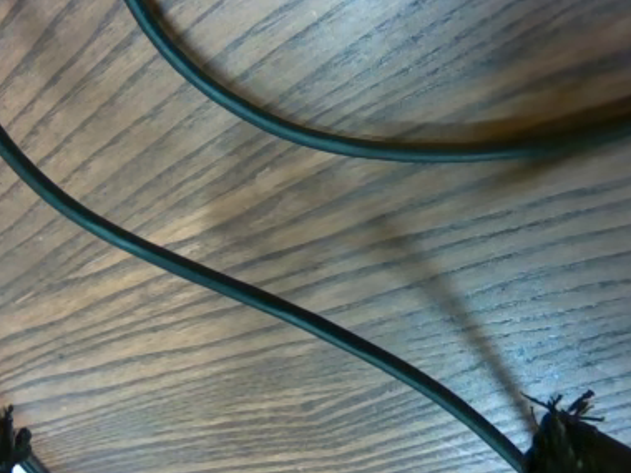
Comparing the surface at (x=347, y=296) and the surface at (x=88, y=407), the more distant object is the surface at (x=88, y=407).
